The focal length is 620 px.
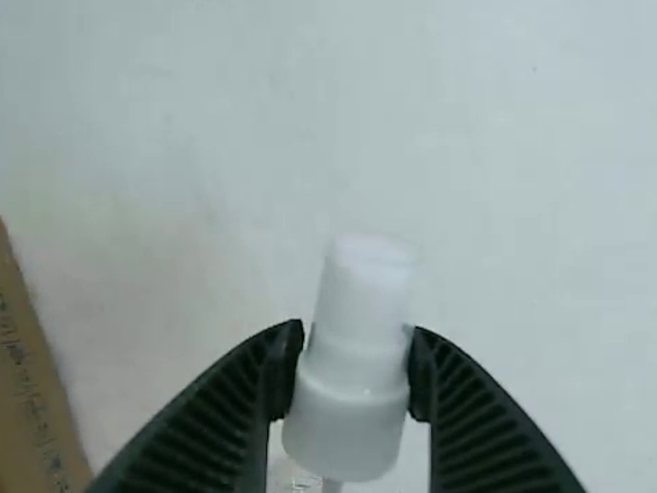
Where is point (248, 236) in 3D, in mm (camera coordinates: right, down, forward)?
(-33, -4, 263)

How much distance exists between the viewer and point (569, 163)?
0.820 ft

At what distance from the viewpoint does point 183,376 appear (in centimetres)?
26.0

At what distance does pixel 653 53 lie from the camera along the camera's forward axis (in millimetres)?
250

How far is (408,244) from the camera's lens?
10.01 inches

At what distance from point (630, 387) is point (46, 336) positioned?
24.1cm

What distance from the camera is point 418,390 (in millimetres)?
123

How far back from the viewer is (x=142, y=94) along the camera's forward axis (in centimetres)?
27.7

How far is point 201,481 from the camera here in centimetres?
9.2

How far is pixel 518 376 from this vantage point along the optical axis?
24.3 cm

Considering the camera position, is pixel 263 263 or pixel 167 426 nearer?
pixel 167 426

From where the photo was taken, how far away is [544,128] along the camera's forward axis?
0.25 metres

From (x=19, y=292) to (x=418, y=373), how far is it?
20.2 centimetres

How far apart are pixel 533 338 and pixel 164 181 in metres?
0.17

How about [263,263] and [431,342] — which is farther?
[263,263]

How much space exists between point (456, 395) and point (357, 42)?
0.19m

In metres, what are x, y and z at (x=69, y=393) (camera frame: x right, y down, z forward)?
(-0.108, 0.061, 0.265)

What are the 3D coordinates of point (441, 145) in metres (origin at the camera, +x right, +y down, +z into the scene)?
(0.047, -0.042, 0.257)

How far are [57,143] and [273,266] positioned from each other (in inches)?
4.27

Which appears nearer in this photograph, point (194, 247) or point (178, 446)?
point (178, 446)

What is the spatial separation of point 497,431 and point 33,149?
0.25m
